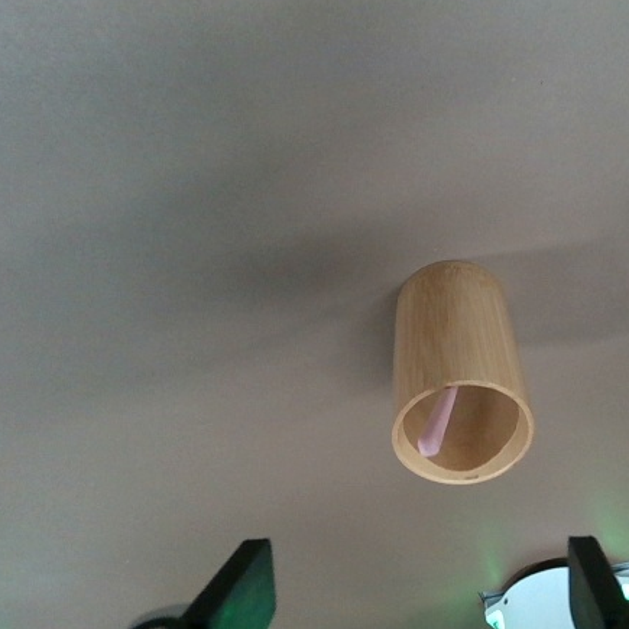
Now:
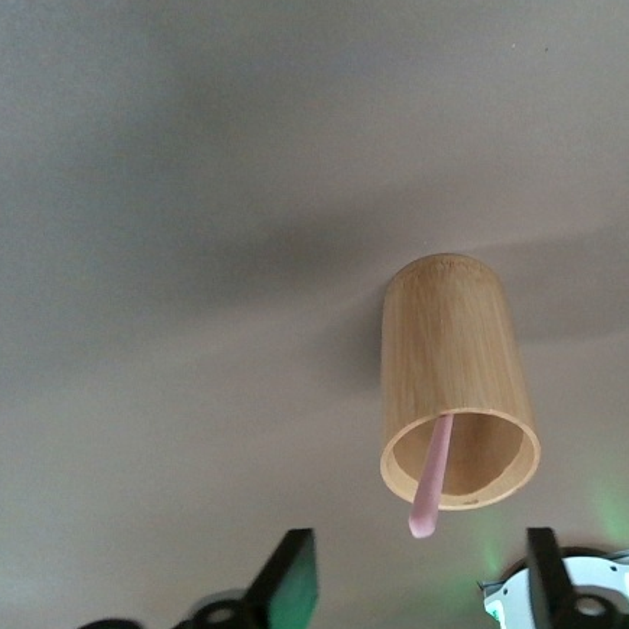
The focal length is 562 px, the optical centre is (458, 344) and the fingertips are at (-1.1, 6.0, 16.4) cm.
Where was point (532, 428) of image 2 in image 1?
[527, 403]
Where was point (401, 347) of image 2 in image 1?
[412, 336]
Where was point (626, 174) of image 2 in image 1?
[616, 190]
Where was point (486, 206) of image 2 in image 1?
[489, 218]
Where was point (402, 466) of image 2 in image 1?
[411, 441]
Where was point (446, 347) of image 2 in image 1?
[451, 332]
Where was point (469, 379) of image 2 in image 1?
[471, 358]
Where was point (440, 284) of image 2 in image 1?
[447, 283]
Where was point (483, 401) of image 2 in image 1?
[483, 376]
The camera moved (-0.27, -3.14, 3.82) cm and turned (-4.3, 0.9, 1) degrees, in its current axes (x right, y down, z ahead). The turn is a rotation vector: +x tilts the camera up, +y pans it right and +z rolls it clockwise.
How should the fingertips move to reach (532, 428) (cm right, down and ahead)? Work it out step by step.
Match in image 1: (527, 403)
Lens distortion: small
Corrected for the turn = (527, 403) rotated by (4.3, -0.9, -1) degrees = (518, 359)
Shift in y = 359 - 428 = -69 px
Pixels from centre = 359 - 344 = 15 px
Depth = (focal length * move down - pixels from centre * move ahead) / shift = (562 * (-3.14) - 15 * 3.82) / (-69) = (-1764.68 - 57.3) / (-69) = -1821.98 / (-69) = 26.4 cm
Right of the camera = (x - centre x) * depth / focal length = (532 - 458) * 26.4 / 562 = 3.5 cm
Down from the camera = (y - centre y) * depth / focal length = (428 - 344) * 26.4 / 562 = 3.9 cm
Offset = (right, down, depth) - fingertips = (3.5, 3.9, 26.4) - (-1.1, 6.0, 16.4) = (4.6, -2.1, 10.0) cm
Between the fingers? no
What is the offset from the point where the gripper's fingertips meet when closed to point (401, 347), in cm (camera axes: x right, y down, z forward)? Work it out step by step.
Match in image 1: (412, 336)
Lens distortion: small
Corrected for the turn = (412, 336) rotated by (4.3, -0.9, -1) degrees = (402, 295)
Shift in y = 295 - 347 = -52 px
Pixels from centre = 295 - 344 = -49 px
Depth = (focal length * move down - pixels from centre * move ahead) / shift = (562 * (-3.14) - (-49) * 3.82) / (-52) = (-1764.68 - (-187.18)) / (-52) = -1577.5 / (-52) = 30.3 cm
Right of the camera = (x - centre x) * depth / focal length = (401 - 458) * 30.3 / 562 = -3.1 cm
Down from the camera = (y - centre y) * depth / focal length = (347 - 344) * 30.3 / 562 = 0.2 cm
Offset = (right, down, depth) - fingertips = (-3.1, 0.2, 30.3) - (-1.1, 6.0, 16.4) = (-2.0, -5.8, 13.9) cm
Between the fingers? no
